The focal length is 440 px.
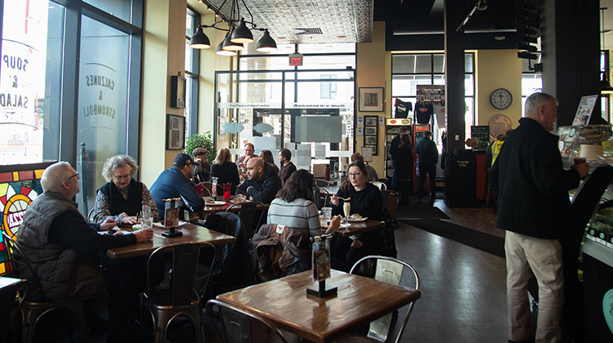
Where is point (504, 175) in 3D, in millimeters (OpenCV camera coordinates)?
(1440, 27, 3221)

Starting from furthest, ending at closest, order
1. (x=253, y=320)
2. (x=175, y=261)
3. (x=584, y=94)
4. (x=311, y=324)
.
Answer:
(x=584, y=94) > (x=175, y=261) > (x=253, y=320) > (x=311, y=324)

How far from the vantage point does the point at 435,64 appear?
46.5 ft

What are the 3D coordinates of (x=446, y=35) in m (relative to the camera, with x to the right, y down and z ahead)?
(3.30, -3.20, 10.44)

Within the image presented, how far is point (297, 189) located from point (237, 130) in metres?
6.98

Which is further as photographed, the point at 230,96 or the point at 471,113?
the point at 471,113

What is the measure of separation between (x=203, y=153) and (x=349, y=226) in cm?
402

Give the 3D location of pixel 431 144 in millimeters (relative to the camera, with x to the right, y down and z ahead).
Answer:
(3221, -703, 11383)

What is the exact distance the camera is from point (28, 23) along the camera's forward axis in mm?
4812

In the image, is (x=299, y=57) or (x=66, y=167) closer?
(x=66, y=167)

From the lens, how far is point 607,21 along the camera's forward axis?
12820mm

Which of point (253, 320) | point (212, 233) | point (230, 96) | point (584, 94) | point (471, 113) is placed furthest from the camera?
point (471, 113)

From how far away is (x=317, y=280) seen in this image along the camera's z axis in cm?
214

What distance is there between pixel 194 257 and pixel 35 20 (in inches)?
152

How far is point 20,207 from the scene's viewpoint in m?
3.82

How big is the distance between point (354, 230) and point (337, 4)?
673 centimetres

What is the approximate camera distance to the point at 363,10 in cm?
962

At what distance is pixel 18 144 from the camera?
4.67 m

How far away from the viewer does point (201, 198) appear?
15.1 feet

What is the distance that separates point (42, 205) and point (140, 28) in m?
5.36

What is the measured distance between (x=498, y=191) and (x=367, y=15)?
299 inches

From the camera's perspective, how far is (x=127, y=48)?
7242 millimetres

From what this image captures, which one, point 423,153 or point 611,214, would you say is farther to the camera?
point 423,153
